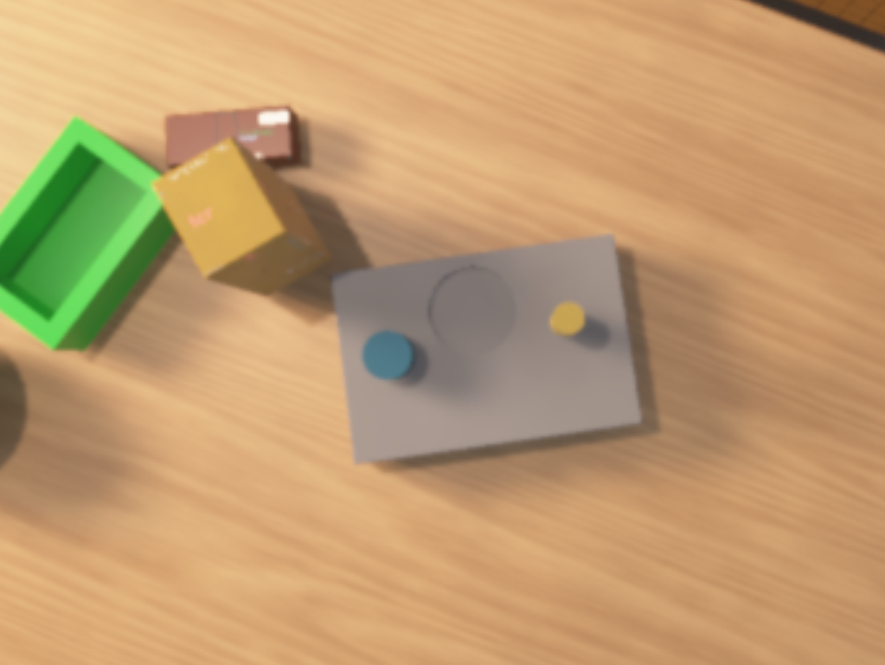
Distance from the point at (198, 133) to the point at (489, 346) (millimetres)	156
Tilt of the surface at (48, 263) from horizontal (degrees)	0
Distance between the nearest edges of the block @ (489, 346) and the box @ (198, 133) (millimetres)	55
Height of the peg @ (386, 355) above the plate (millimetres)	19
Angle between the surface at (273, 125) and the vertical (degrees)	89
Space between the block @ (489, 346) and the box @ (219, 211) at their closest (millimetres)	10
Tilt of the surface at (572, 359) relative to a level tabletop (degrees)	0
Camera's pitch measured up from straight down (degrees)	5
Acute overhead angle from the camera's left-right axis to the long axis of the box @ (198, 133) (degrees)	5
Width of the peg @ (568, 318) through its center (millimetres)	12
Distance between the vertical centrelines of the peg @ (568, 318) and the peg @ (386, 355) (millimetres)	73
